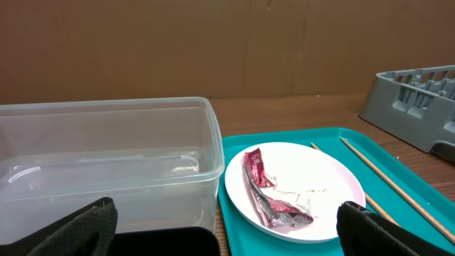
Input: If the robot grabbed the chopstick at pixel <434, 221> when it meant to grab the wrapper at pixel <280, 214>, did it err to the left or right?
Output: Right
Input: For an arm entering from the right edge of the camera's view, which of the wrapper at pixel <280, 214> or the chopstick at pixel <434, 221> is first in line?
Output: The chopstick
